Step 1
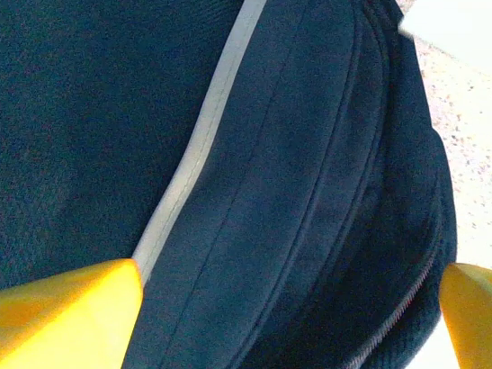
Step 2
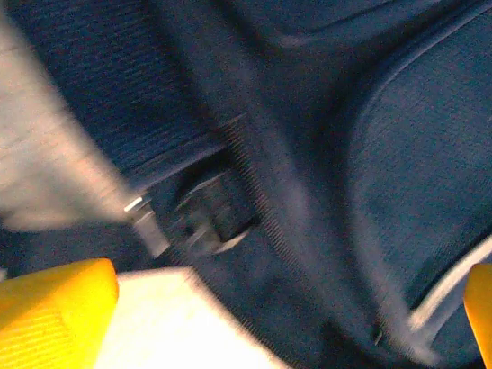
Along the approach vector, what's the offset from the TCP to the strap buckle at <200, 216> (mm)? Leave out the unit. 42
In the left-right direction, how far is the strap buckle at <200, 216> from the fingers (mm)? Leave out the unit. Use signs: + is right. -35
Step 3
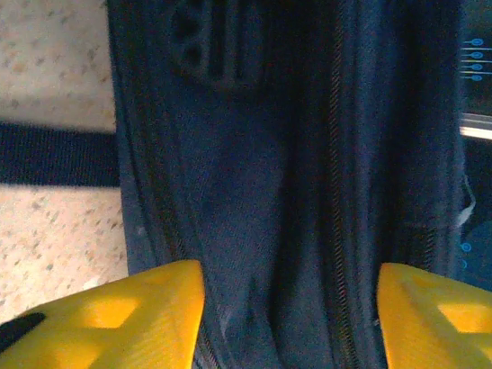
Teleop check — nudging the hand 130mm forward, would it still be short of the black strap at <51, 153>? no
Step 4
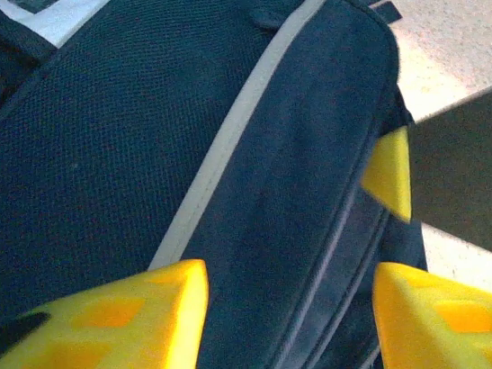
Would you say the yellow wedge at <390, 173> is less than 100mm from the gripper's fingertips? yes
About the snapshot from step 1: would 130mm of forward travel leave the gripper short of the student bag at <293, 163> no
